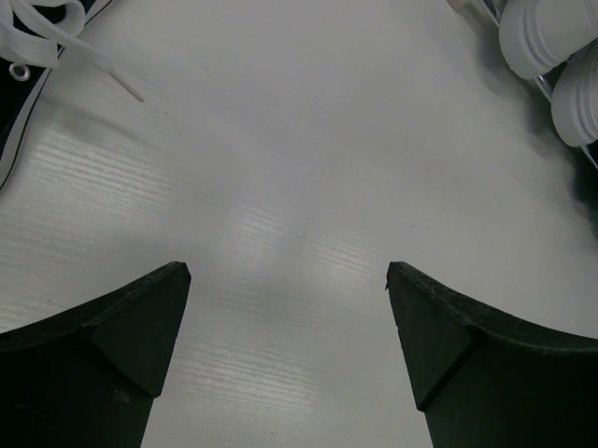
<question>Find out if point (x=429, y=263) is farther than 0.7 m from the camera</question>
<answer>nope</answer>
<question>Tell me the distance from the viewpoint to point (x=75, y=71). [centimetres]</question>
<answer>22.0 cm</answer>
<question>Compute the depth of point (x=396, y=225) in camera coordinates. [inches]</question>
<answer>13.0 in</answer>
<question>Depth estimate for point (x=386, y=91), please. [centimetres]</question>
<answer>32.4 cm</answer>
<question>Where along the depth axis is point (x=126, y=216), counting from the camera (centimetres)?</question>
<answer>23.4 cm</answer>
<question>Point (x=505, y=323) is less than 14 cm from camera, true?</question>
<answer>yep</answer>
